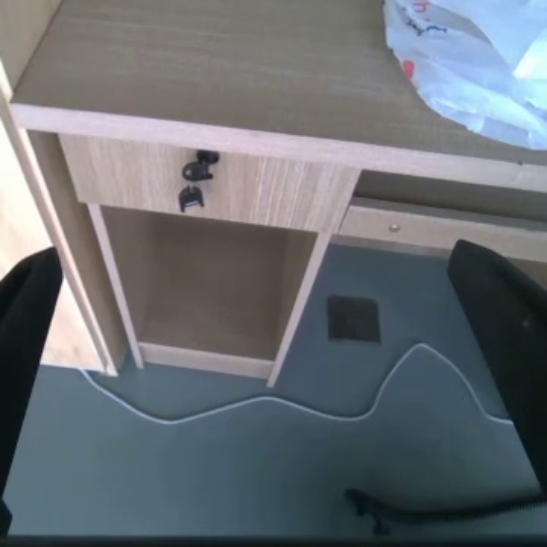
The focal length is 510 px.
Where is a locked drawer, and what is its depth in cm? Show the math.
Pixel: (259, 190)
Edge pixels: (68, 167), (349, 201)
Apparent size = √((349 - 68)² + (201 - 167)²) = 283 px
Actual size ≈ 28.0 cm
Distance from the camera = focal length · actual size / apparent size = 510 · 28.0 / 283 = 50.5 cm
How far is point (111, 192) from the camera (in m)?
0.524
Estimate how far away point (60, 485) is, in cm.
91.9
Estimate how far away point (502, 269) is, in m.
0.113
